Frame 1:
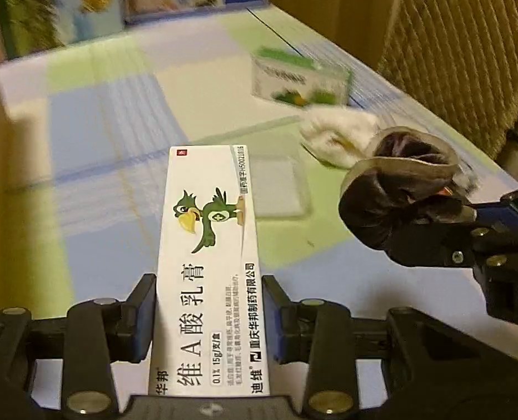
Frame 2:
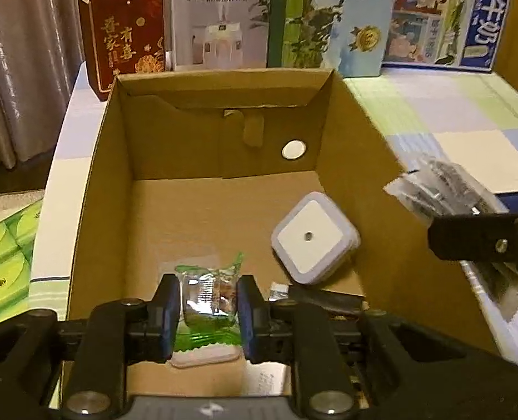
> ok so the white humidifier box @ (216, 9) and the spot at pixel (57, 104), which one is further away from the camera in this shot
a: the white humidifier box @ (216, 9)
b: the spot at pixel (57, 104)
b
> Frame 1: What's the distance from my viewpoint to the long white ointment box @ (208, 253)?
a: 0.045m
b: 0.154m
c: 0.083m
b
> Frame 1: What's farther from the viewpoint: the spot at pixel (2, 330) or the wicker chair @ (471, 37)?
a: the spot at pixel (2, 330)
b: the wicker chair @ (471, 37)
b
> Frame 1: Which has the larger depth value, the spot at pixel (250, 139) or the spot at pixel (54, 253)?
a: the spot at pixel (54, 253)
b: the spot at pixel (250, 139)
b
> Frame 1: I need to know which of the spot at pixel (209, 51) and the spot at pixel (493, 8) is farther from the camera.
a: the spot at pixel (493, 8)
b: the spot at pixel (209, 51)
a
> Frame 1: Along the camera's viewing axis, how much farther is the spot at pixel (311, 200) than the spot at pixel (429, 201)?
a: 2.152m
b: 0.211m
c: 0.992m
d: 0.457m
b
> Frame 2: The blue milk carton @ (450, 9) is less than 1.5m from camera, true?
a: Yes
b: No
a
